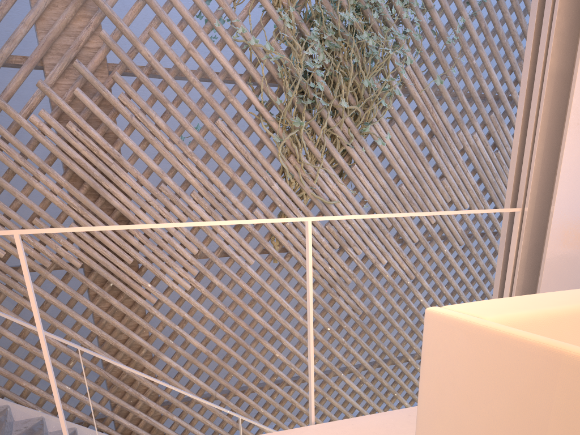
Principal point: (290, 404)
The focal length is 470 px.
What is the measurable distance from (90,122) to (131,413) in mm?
1344

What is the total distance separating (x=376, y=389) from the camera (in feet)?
10.1

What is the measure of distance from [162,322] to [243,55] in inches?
49.5

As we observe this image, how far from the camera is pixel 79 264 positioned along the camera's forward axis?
2079 millimetres

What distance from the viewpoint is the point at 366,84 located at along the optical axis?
2299 mm

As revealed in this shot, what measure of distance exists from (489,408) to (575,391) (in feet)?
0.47

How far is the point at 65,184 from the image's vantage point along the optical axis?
77.0 inches

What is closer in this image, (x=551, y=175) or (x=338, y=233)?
(x=551, y=175)

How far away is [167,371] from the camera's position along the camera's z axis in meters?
2.48

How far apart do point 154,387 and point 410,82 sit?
209 cm

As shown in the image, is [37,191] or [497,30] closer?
[497,30]

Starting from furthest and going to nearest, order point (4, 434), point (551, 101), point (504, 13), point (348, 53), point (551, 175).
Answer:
point (504, 13)
point (348, 53)
point (4, 434)
point (551, 175)
point (551, 101)

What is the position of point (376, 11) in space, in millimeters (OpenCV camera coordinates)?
(430, -1958, 2320)

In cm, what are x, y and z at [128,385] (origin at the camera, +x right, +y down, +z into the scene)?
(-85, -10, 245)

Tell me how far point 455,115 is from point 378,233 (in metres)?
0.79

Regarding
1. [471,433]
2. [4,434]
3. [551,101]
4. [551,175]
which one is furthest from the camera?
[4,434]

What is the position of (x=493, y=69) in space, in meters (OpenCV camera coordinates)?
(1.15, -1.90, 2.64)

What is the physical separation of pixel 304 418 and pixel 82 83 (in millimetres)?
3183

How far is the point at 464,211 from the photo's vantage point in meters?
1.11

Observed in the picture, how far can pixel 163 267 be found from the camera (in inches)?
88.0

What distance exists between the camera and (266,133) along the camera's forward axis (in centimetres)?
229

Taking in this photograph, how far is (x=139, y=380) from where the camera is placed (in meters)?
2.37

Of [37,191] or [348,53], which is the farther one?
[37,191]
